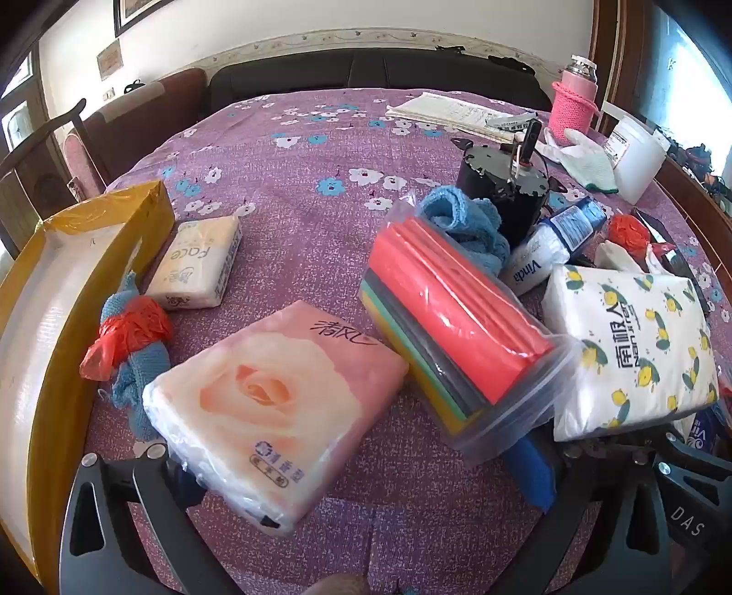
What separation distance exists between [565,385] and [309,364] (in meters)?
0.08

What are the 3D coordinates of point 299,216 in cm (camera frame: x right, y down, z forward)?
(-4.6, -6.5, 18.8)

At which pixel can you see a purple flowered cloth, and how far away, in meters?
[293, 155], 0.248 meters

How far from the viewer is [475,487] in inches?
3.50

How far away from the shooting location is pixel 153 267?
0.538 feet

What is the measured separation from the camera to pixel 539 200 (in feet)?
0.42

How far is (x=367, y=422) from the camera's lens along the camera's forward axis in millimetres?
83

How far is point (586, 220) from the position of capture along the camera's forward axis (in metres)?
0.11

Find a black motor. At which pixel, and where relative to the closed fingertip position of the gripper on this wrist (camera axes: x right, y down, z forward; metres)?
(503, 192), offset (0.074, -0.097, -0.002)

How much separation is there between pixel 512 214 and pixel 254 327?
143 millimetres

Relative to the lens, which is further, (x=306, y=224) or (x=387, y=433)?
(x=306, y=224)

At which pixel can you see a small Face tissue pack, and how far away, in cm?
(201,263), 13.6 cm

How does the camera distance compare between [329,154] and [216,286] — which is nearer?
[216,286]

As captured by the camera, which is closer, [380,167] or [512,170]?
[512,170]

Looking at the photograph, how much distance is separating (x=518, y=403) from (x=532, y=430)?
0.047 ft

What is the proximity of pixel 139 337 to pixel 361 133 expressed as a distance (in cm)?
30.9

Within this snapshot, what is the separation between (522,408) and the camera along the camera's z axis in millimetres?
71

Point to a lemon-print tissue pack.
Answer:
(636, 347)

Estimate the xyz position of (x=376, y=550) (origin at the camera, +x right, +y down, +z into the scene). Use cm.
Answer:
(0.4, 9.0, 7.6)

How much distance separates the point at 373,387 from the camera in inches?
3.64

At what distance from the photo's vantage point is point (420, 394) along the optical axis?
109mm

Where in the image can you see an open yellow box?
[50, 293]

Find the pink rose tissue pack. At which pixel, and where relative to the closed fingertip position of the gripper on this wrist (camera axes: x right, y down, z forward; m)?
[270,408], offset (-0.027, -0.006, -0.057)
